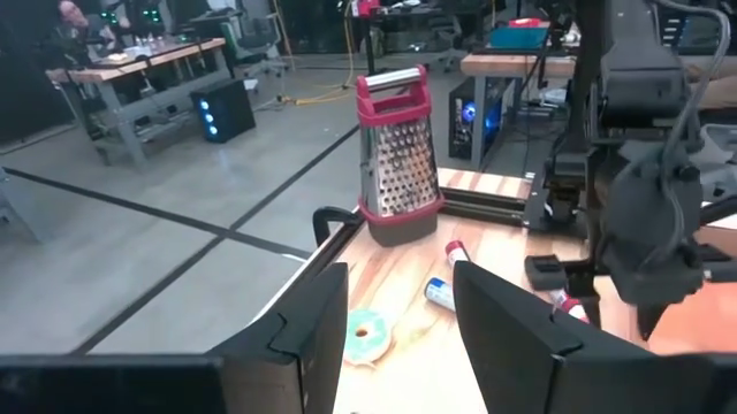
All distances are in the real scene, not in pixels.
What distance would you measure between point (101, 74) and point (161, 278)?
5.766 feet

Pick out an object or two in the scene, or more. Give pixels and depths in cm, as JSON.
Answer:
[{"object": "grater", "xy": [396, 155], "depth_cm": 62.9}]

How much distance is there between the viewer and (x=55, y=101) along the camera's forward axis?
424.1 cm

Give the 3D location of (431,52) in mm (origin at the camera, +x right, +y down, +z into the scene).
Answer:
(807, -2129, 4986)

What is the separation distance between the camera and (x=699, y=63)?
5.710 ft

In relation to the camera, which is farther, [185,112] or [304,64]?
[304,64]

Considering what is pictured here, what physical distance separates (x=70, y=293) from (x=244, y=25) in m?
4.17

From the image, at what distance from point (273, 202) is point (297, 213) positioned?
0.837 ft

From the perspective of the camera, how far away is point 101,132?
3.55 metres

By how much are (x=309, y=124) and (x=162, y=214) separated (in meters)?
1.78

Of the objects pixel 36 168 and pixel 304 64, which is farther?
pixel 304 64

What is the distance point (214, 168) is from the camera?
10.725 feet

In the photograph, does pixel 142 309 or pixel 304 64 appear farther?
pixel 304 64

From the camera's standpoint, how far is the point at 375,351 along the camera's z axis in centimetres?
50.3

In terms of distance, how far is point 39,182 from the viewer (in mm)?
3445

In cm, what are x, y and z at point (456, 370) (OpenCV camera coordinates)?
(11.3, 21.2, 49.1)

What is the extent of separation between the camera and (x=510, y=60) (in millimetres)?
1912

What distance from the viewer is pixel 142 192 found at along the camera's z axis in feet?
9.94
